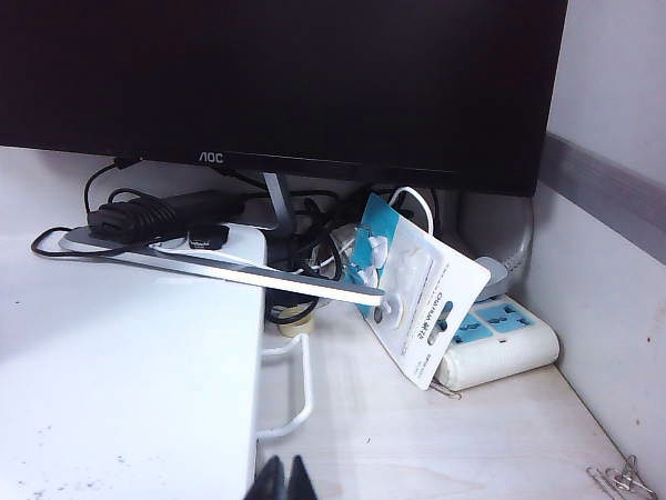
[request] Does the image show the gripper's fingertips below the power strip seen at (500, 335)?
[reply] Yes.
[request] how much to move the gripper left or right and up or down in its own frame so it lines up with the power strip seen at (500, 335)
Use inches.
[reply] The in-plane displacement from the gripper axis to the power strip seen at (500, 335) amounts to 5.2 inches to the right and 6.7 inches down.
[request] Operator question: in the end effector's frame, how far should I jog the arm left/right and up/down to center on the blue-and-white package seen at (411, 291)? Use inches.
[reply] It's 2.6 inches to the right and 5.8 inches down in the gripper's frame.
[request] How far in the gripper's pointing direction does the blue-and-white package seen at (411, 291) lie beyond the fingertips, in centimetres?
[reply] Looks like 27.2 centimetres.
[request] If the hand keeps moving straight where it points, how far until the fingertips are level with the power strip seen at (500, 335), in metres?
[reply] 0.246 metres more.
